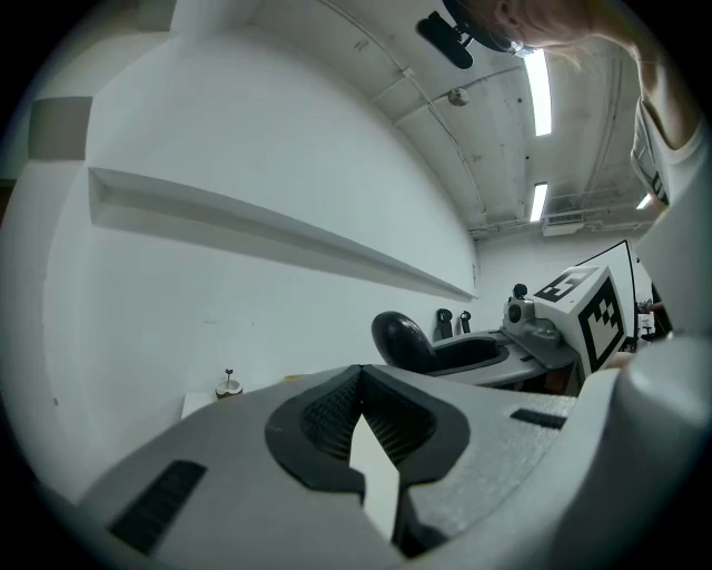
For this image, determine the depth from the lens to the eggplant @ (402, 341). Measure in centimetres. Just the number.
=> 13.5
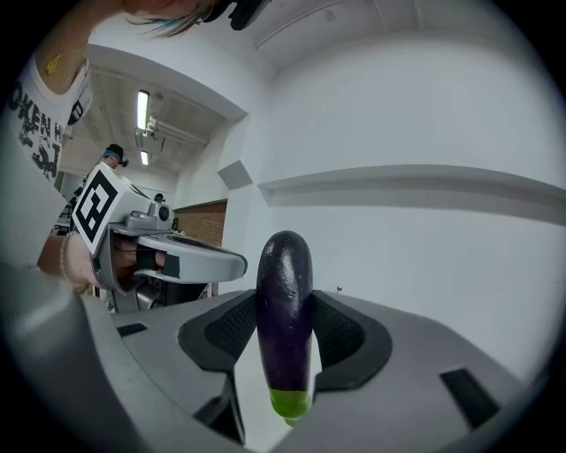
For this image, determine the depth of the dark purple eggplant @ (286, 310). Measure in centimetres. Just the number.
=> 9.1
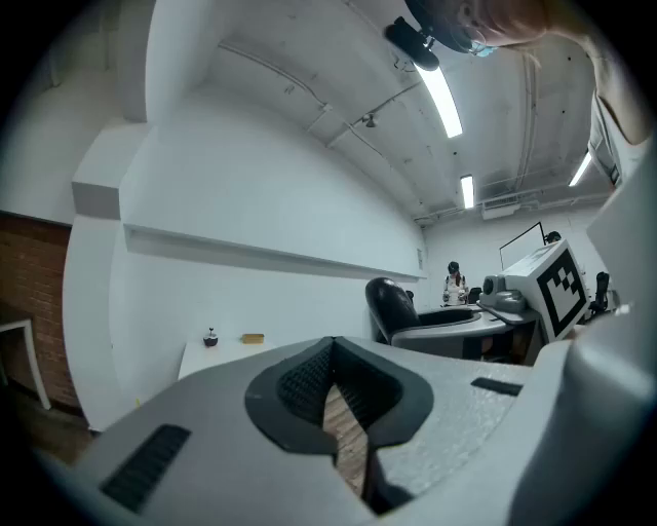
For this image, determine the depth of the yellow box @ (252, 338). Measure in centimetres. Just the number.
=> 106.7
